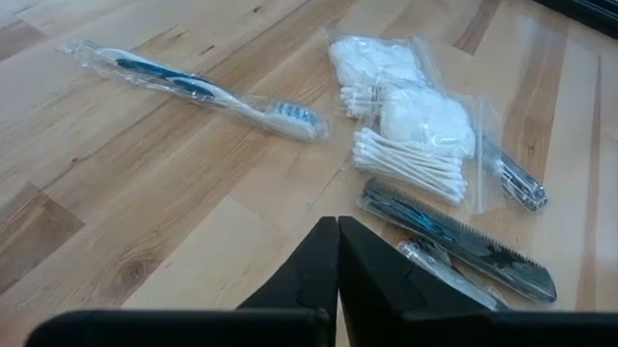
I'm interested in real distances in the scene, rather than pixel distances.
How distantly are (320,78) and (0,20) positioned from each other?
23.2 centimetres

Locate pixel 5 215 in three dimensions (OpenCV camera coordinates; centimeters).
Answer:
(-15.0, 2.1, 18.4)

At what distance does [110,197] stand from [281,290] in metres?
0.171

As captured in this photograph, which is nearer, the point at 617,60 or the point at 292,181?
the point at 292,181

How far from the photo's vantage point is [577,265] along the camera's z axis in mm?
245

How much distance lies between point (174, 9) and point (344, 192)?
21.4 centimetres

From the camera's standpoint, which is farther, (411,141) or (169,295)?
(411,141)

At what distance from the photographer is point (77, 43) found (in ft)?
0.863

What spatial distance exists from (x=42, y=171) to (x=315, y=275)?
0.648 feet

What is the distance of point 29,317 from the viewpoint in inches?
6.33

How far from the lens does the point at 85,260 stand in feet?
0.589

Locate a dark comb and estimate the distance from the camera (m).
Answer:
(457,241), 0.227 m

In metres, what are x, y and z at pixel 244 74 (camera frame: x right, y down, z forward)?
(-0.049, -0.075, 0.282)

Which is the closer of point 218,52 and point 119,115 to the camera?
point 119,115

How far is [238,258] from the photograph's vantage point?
19.7cm

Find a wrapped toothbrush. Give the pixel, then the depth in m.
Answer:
(208,91), 0.261 m

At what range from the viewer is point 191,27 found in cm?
30.3

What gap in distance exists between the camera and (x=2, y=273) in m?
0.168

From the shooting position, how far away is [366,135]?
0.824 ft
